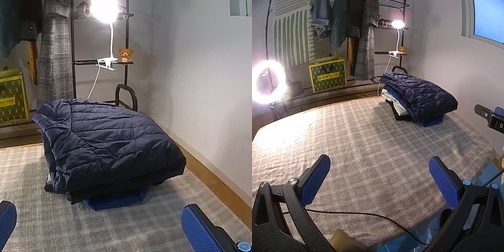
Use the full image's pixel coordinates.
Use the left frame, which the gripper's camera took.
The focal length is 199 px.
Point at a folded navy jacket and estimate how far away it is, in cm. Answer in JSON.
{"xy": [112, 146], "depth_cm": 40.3}
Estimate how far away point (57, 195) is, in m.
0.43
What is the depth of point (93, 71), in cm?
145.3
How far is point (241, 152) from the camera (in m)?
0.80
